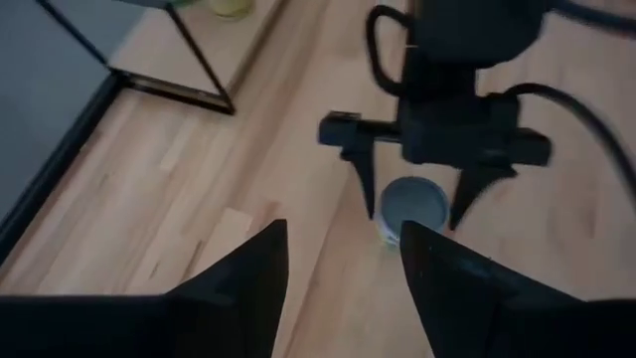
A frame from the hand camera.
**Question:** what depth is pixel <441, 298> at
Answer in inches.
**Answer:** 3.1 in

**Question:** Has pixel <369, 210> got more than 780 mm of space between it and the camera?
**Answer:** Nope

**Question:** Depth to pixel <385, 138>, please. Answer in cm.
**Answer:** 27.6 cm

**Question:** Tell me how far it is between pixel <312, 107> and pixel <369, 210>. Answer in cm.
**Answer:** 20.0 cm

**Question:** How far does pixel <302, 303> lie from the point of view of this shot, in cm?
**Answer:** 36.1 cm

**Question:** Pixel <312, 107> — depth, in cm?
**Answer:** 45.5 cm

